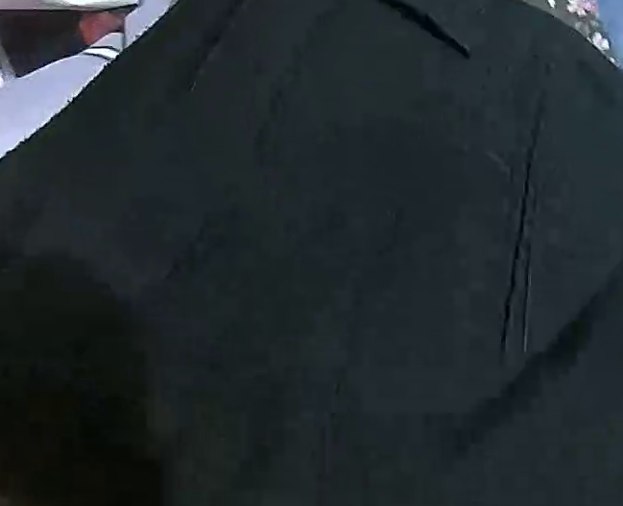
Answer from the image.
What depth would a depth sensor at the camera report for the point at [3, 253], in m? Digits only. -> 0.102
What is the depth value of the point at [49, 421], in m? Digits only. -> 0.092
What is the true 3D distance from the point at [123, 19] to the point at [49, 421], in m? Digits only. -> 0.186
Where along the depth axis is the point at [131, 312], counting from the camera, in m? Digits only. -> 0.102
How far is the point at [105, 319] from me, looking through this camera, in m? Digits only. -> 0.100
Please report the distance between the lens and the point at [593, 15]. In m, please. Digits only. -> 0.285
